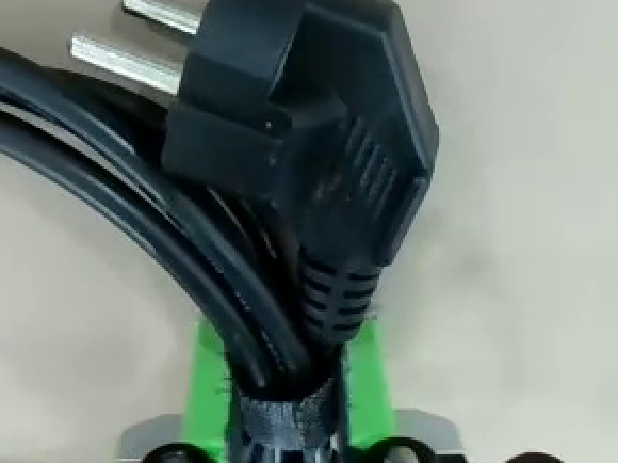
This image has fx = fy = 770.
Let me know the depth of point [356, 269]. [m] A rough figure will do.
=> approximately 0.13 m
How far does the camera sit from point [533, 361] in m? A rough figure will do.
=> approximately 0.16 m
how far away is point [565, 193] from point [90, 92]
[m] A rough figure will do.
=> approximately 0.09 m
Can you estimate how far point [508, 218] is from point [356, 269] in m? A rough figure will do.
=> approximately 0.04 m
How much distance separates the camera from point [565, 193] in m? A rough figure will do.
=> approximately 0.14 m
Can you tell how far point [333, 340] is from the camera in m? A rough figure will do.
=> approximately 0.14 m
